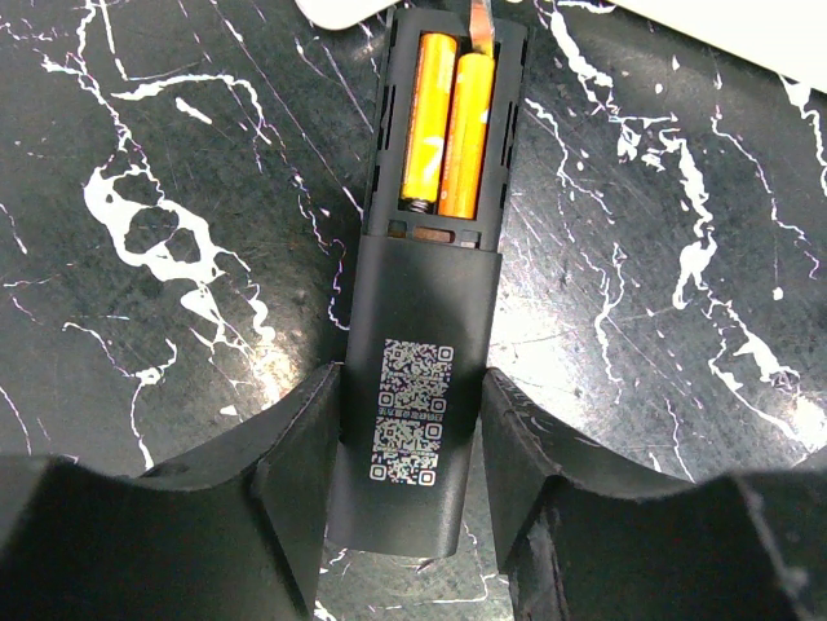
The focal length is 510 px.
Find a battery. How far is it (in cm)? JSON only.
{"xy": [437, 48], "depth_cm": 12.9}
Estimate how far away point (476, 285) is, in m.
0.136
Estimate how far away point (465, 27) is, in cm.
13.0
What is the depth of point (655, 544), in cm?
5.0
